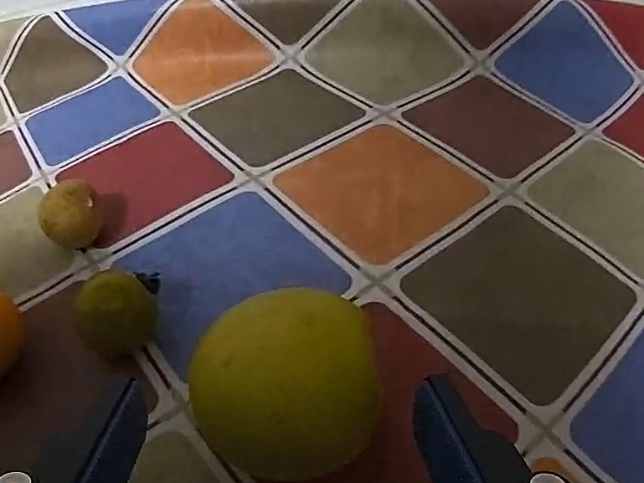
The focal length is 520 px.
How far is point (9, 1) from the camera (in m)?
0.312
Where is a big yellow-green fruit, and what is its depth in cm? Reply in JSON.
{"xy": [283, 382], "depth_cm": 10.6}
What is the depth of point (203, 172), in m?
0.226
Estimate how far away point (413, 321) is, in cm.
16.3
